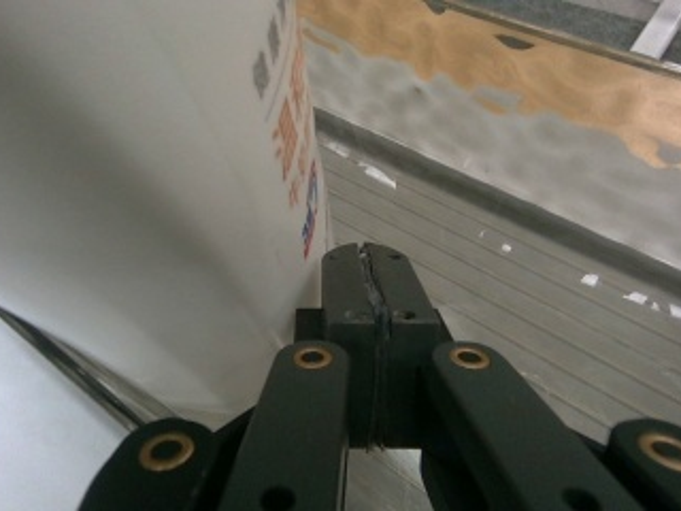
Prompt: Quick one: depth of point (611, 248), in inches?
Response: approx. 7.3 in

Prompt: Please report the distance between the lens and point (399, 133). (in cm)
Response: approx. 21.3 cm

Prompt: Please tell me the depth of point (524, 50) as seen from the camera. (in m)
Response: approx. 0.147 m

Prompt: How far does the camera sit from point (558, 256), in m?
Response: approx. 0.185 m

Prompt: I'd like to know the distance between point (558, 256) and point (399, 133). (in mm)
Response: approx. 86 mm

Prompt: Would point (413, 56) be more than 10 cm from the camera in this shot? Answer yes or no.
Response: yes

